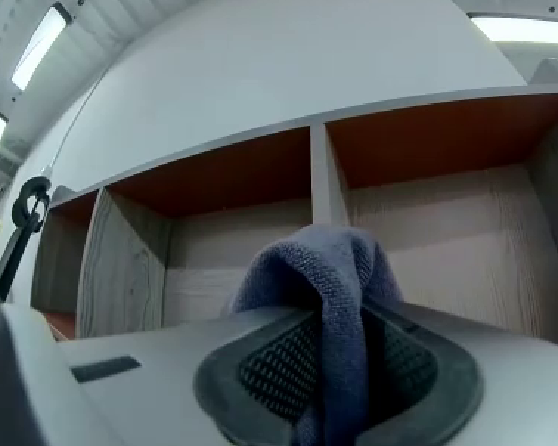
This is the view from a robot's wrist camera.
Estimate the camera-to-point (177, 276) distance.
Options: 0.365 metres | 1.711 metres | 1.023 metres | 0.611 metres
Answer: 0.365 metres
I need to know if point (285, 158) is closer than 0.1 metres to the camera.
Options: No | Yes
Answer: No
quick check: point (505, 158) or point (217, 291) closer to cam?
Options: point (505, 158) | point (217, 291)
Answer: point (505, 158)
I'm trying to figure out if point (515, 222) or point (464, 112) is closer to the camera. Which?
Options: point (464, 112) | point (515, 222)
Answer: point (464, 112)
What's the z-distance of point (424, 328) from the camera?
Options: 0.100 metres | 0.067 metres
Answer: 0.067 metres
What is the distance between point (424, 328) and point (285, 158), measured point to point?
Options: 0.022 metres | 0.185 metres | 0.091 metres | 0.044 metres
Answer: 0.185 metres
